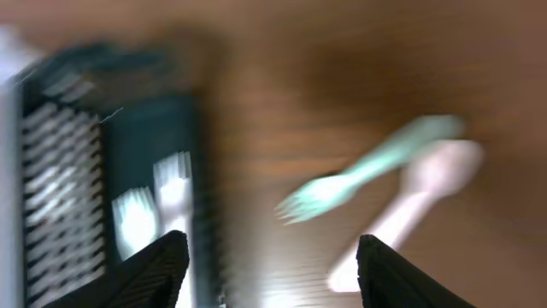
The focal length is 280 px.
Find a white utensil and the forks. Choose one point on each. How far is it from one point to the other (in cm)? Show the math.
White utensil: pixel (410, 205), depth: about 23.9 cm
Forks: pixel (138, 217), depth: about 25.8 cm
Offset across the image: about 24.6 cm
Depth offset = 25.8 - 23.9 = 1.9 cm
Straight-line distance = sqrt(offset across the image^2 + depth offset^2) = sqrt(24.6^2 + 1.9^2) = 24.7 cm
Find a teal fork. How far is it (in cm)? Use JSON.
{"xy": [367, 172], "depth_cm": 24.5}
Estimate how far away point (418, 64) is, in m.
0.248
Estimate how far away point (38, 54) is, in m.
0.293
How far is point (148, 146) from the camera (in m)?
0.264
